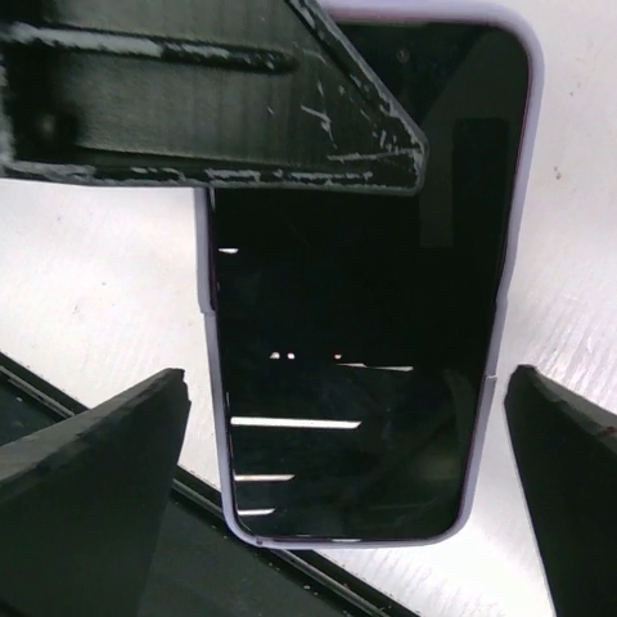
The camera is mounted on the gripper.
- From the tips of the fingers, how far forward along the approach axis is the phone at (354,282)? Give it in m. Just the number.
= 0.015
